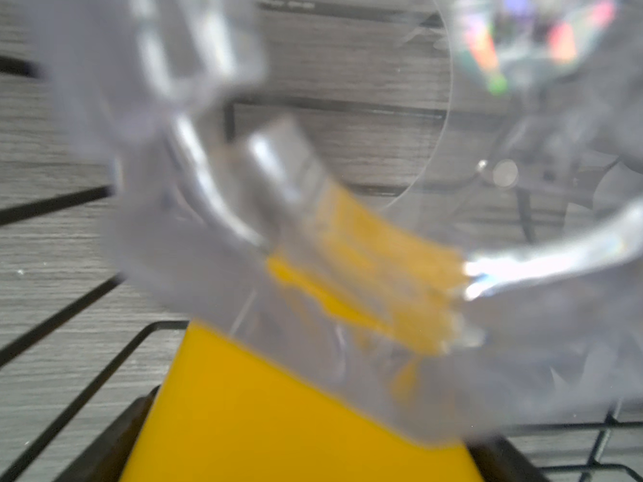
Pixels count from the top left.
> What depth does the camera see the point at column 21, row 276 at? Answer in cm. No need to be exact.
The camera is separated from the point at column 21, row 276 by 11 cm.
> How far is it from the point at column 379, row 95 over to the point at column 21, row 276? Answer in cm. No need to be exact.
The actual distance between the point at column 379, row 95 and the point at column 21, row 276 is close to 15 cm.
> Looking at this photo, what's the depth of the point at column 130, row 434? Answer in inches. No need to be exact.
The range from the camera to the point at column 130, row 434 is 3 in.
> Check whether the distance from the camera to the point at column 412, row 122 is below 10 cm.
no
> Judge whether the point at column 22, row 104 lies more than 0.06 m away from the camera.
yes
